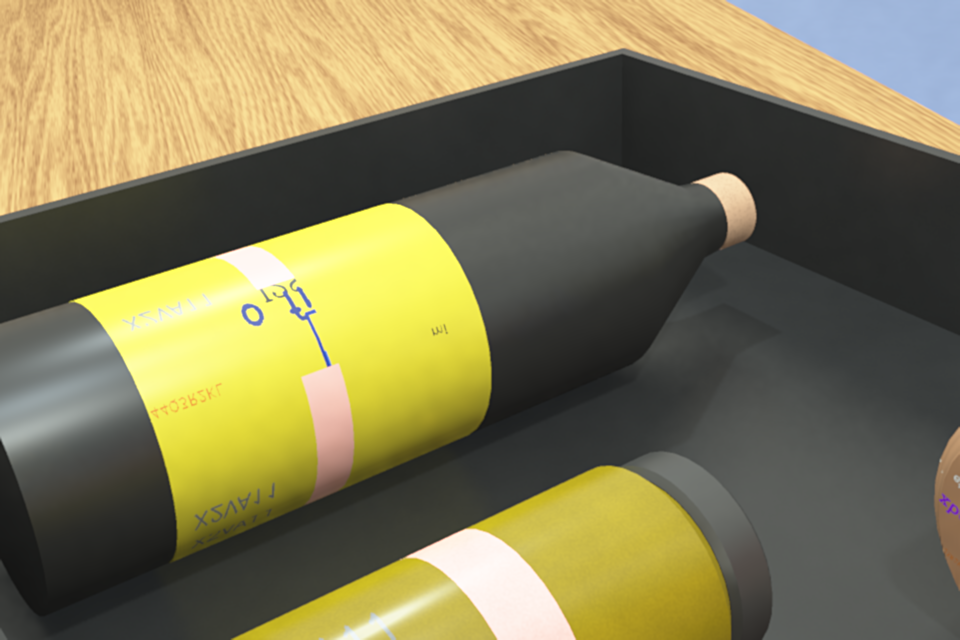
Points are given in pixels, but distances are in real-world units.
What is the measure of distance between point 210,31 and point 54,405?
681 millimetres

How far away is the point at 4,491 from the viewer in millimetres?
383

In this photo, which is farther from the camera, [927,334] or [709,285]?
[709,285]

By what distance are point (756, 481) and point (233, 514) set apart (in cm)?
17.8

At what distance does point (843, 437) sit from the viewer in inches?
18.80

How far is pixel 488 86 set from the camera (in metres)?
0.62

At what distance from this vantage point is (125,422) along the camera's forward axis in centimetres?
37.7

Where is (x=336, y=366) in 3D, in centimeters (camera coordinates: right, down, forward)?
(-4.5, 1.4, 41.0)

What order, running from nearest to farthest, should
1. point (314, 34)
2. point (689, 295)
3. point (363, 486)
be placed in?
1. point (363, 486)
2. point (689, 295)
3. point (314, 34)

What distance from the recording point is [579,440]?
483 mm

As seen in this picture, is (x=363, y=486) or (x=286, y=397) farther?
(x=363, y=486)

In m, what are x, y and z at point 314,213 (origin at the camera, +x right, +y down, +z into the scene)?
(-0.073, -0.047, 0.584)

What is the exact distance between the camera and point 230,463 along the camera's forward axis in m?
0.39

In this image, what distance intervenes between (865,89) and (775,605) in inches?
19.78

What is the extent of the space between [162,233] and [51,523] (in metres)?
0.20

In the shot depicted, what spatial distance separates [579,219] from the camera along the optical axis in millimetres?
465

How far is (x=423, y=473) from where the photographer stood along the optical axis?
469 mm
